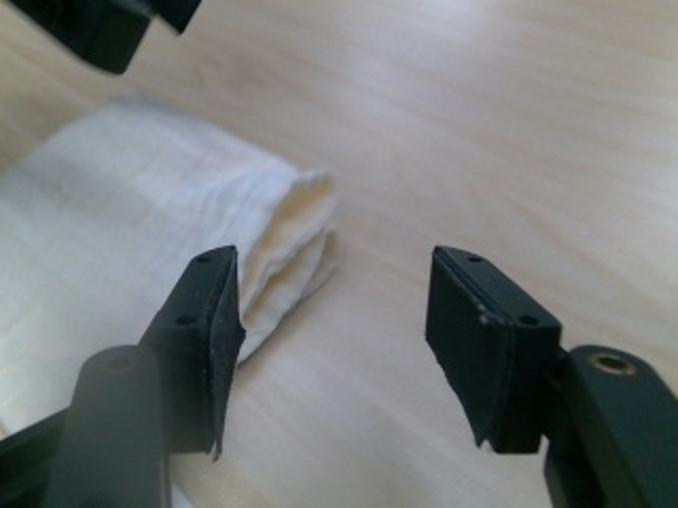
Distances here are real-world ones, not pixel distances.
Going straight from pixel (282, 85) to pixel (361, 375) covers 17 centimeters.
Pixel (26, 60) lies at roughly 28 centimeters from the camera.
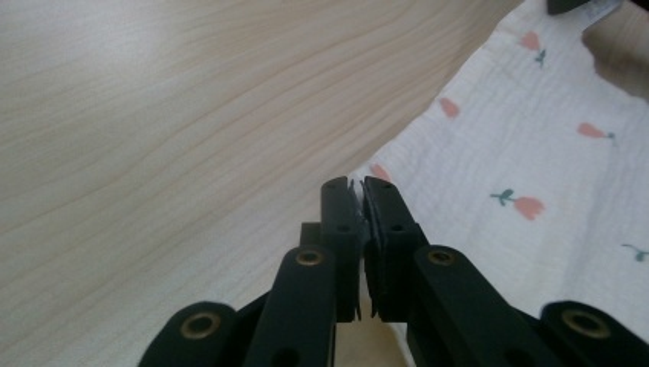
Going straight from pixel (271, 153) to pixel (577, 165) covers 19 centimeters.
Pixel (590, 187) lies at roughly 20 centimeters from the camera.
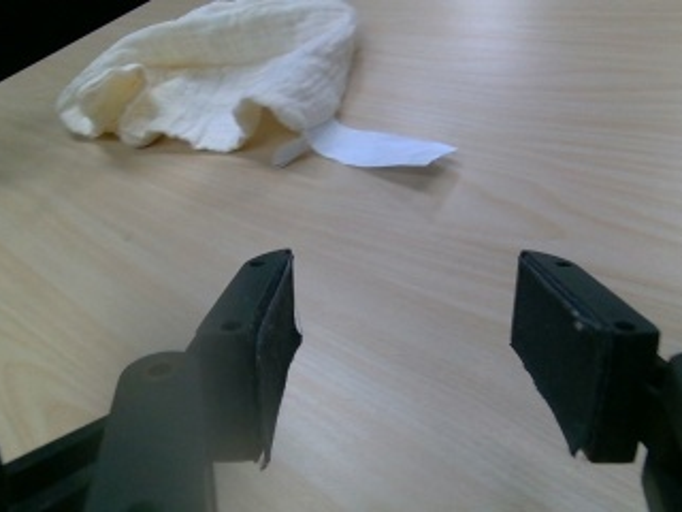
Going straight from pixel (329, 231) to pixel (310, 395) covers 8 centimeters.
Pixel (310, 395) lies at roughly 17 centimeters from the camera.
